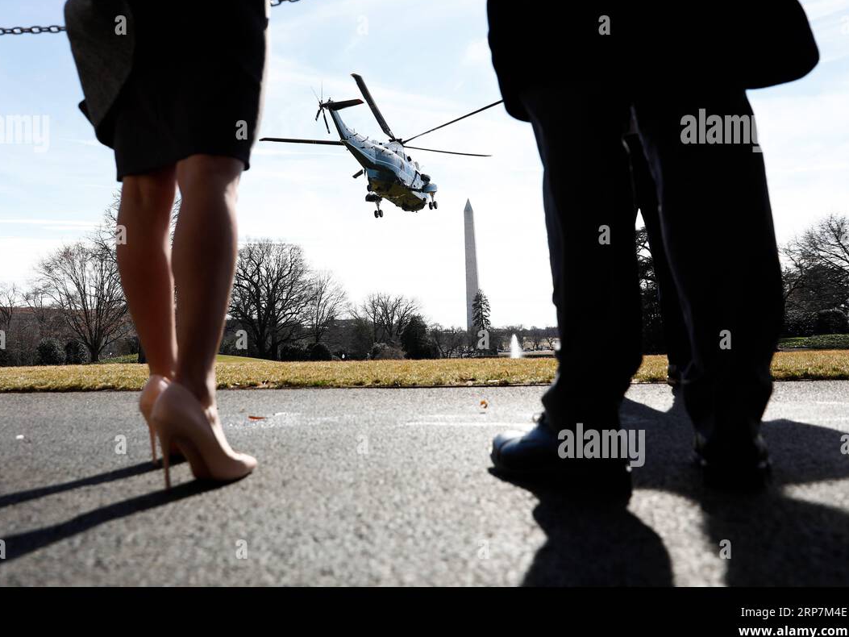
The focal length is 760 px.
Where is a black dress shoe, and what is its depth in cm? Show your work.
Position in the image: (549, 459)
Endpoints: (492, 445), (628, 476)
Span in pixels = √((628 − 492)² + (476 − 445)²) = 139 px
Actual span ≈ 23.8 cm
Distance from the camera = focal length × actual span ÷ span in pixels = 760 × 23.8 ÷ 139 = 130.1 cm
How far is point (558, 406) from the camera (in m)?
1.305
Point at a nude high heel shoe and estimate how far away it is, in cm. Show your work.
Position in the image: (196, 436)
Endpoints: (158, 397), (236, 478)
Span in pixels = √((236 − 158)² + (478 − 397)²) = 112 px
Actual span ≈ 19.2 cm
Distance from the camera = focal length × actual span ÷ span in pixels = 760 × 19.2 ÷ 112 = 130.3 cm
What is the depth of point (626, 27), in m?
1.298
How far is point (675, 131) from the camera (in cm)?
129.9
